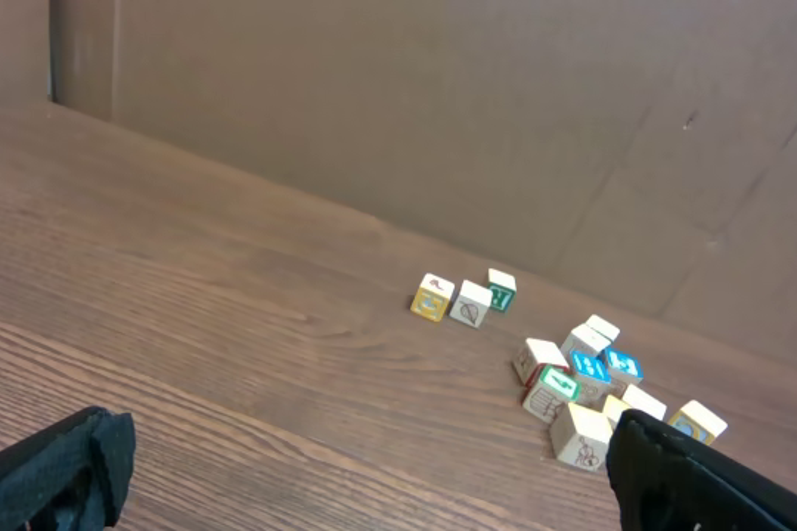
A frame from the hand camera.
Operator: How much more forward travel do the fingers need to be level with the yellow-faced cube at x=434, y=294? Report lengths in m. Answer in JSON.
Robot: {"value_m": 0.319}
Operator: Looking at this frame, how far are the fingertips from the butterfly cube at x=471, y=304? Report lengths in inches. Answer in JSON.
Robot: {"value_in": 15.0}
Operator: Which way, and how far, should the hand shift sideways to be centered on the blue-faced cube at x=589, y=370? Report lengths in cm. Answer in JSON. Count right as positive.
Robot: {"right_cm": 19.9}
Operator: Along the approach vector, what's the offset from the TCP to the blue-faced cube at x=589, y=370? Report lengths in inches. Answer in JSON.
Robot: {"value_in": 9.9}
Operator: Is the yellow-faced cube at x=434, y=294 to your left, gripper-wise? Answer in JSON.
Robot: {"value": false}
